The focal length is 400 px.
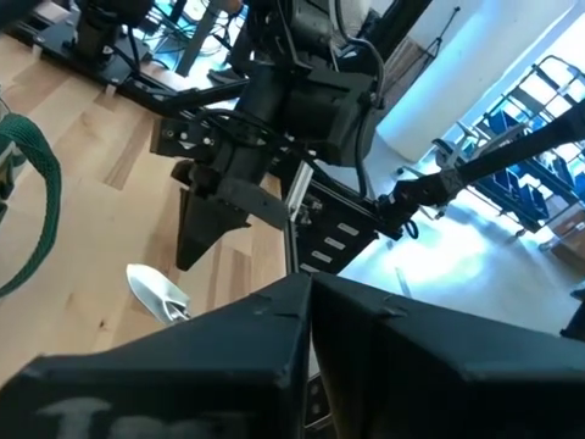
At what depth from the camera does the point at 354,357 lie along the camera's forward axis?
0.210 feet

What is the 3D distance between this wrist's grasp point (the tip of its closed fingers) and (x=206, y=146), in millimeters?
249

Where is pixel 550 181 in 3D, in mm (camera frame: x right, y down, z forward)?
(3031, -451, 4762)

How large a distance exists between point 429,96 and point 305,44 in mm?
4252

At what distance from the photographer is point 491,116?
426.8cm

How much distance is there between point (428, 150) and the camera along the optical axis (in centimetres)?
436.8

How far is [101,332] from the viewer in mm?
324

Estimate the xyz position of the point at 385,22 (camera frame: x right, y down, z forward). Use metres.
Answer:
(0.132, -0.280, 0.567)

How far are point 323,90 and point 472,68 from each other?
4280mm

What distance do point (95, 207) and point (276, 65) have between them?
0.796 ft

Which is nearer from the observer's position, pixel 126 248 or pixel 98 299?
pixel 98 299

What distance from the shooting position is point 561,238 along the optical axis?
4926mm

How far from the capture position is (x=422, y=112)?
424.9cm

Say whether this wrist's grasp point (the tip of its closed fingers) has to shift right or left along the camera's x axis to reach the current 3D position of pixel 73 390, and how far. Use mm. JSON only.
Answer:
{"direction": "left", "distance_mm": 25}

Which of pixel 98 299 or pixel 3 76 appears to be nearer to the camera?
pixel 98 299

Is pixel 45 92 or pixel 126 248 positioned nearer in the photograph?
pixel 126 248

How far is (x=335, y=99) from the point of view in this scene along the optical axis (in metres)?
0.325

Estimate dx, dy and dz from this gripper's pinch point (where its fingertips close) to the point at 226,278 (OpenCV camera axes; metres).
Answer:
(-0.083, 0.049, 0.348)

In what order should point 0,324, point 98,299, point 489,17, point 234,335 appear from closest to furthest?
point 234,335 < point 0,324 < point 98,299 < point 489,17

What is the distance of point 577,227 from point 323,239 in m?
5.272

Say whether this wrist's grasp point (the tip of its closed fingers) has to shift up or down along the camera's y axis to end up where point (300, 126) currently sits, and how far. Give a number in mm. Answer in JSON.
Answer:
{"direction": "up", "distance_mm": 101}

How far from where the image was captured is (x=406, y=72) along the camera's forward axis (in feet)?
14.485

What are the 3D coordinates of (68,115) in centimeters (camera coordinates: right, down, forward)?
(-28.9, -13.5, 49.5)

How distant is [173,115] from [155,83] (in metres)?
0.070

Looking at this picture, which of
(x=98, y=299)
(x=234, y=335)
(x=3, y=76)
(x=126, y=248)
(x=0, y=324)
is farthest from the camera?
(x=3, y=76)

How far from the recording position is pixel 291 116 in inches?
13.70

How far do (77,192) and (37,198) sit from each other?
0.143 ft
